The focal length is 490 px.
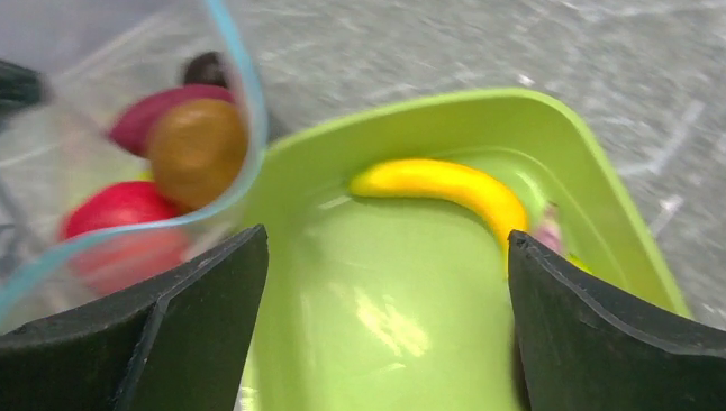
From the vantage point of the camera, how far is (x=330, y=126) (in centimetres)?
37.9

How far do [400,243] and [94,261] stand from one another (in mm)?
231

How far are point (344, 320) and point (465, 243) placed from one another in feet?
0.388

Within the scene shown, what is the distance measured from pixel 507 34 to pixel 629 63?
0.129 meters

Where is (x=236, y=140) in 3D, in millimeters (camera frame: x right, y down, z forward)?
(-75, -39, 297)

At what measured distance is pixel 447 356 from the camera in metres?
0.378

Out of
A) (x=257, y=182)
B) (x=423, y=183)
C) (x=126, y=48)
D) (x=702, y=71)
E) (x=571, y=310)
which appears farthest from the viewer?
(x=126, y=48)

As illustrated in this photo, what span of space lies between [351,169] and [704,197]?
31.5 centimetres

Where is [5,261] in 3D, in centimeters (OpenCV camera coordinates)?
(-30.4, 4.7, 44.2)

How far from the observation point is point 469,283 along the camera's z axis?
1.303ft

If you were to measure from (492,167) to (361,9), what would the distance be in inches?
9.35

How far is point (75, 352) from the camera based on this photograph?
2.67 inches

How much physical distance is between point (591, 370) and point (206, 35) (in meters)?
0.538

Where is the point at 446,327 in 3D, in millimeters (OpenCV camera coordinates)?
(67, 96, 387)

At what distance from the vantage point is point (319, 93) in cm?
48.8

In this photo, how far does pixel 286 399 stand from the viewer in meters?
0.346

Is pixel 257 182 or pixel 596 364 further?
pixel 257 182

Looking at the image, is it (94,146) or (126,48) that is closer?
(94,146)

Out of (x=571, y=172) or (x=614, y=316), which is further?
(x=571, y=172)

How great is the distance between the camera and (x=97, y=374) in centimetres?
7.2

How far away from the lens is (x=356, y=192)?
0.421m

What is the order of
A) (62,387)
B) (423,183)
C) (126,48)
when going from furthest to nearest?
1. (126,48)
2. (423,183)
3. (62,387)

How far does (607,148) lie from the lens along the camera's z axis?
17.16 inches
